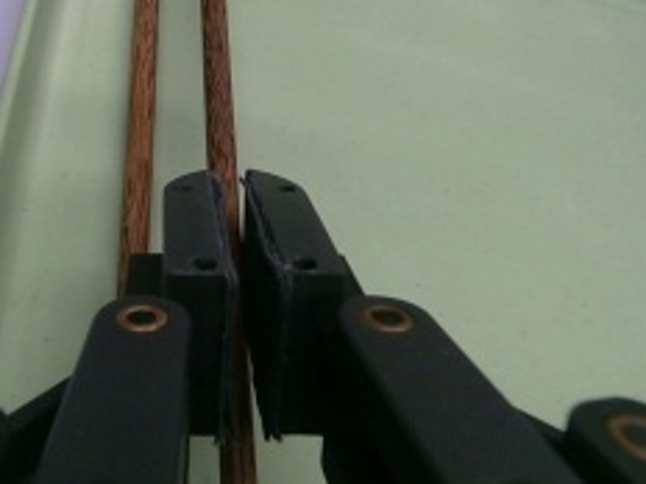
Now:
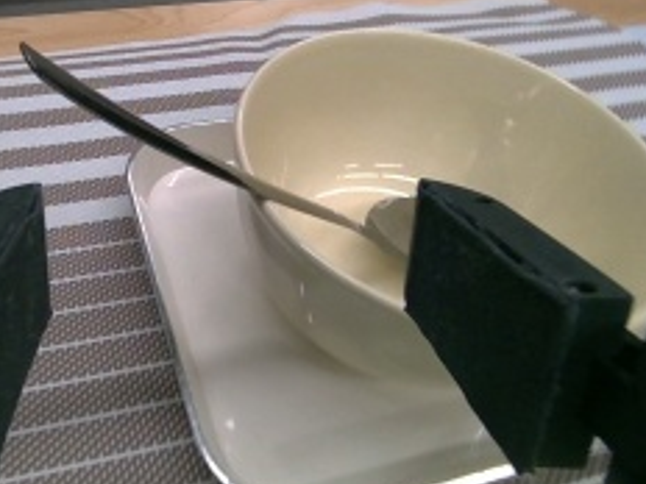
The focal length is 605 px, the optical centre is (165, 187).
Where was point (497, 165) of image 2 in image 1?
out of view
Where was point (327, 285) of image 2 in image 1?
out of view
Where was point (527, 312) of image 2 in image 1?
on the gripper
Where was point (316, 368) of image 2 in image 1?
out of view
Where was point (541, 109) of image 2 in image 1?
out of view
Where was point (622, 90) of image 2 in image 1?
out of view
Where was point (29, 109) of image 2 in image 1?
out of view
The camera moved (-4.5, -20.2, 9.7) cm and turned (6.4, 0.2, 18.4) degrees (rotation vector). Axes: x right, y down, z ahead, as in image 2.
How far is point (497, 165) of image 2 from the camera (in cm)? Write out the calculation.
Same point in image 1: out of view, so can't triangulate
Depth by eye ≈ 21.0 cm
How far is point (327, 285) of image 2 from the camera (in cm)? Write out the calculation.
Same point in image 1: out of view, so can't triangulate
Depth by eye ≈ 14.1 cm
